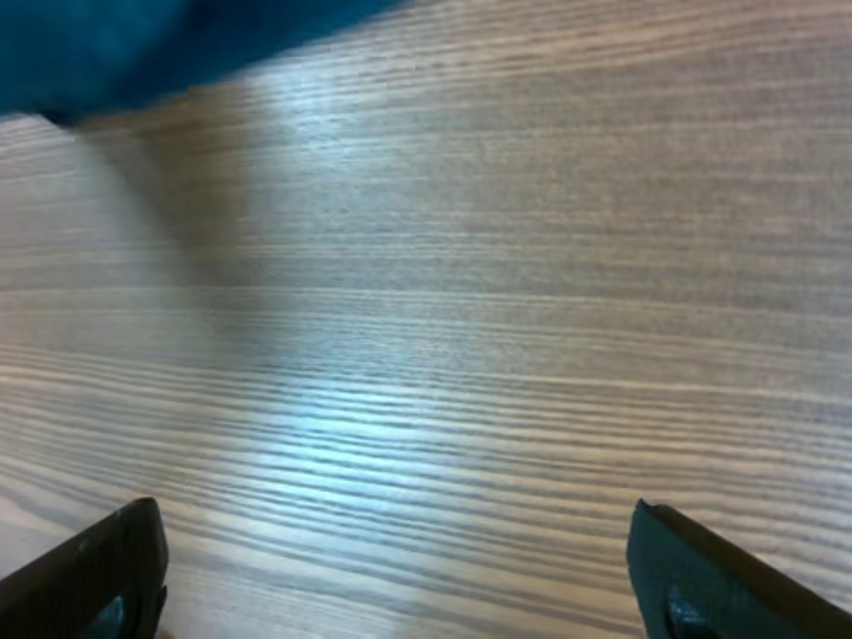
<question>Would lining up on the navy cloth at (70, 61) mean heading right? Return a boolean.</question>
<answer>False</answer>
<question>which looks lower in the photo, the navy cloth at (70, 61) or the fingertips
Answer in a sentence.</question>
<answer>The fingertips are lower in the photo.</answer>
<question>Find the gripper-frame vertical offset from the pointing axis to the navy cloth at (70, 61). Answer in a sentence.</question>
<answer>The gripper's vertical error to the navy cloth at (70, 61), expressed in its own frame, is 0.070 meters up.</answer>
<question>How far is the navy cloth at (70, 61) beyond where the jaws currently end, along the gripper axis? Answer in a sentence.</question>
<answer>Ignoring sideways offset, the navy cloth at (70, 61) is ahead of the fingertips along the gripper's pointing direction by 0.222 meters.</answer>
